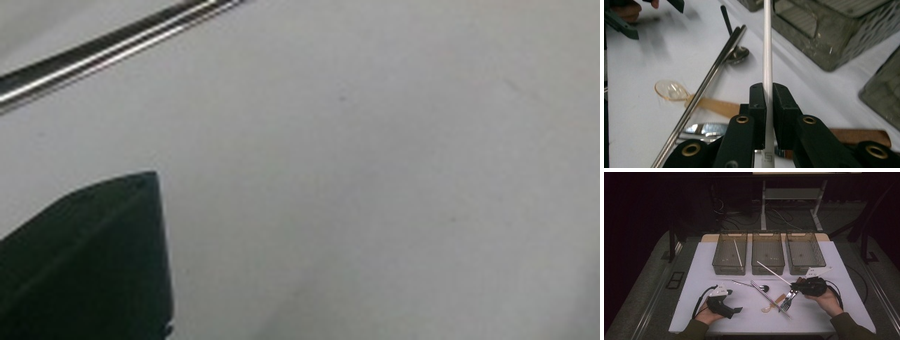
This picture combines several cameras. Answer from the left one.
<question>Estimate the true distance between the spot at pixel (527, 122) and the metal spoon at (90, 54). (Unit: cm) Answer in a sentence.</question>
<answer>They're about 10.5 cm apart.</answer>
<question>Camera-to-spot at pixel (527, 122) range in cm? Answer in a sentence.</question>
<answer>It's 14.9 cm away.</answer>
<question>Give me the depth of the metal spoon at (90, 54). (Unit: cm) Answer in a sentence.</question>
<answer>The camera is 16.0 cm from the metal spoon at (90, 54).</answer>
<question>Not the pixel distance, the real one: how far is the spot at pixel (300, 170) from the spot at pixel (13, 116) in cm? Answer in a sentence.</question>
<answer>It comes to 6.3 cm.</answer>
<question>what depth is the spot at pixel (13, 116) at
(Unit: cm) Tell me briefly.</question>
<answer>Estimated at 15.1 cm.</answer>
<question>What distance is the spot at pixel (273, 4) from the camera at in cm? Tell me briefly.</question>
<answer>17.1 cm or so.</answer>
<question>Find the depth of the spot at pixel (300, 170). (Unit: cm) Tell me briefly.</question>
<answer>Estimated at 14.3 cm.</answer>
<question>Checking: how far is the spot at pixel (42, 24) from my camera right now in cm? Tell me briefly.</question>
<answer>Maybe 16.7 cm.</answer>
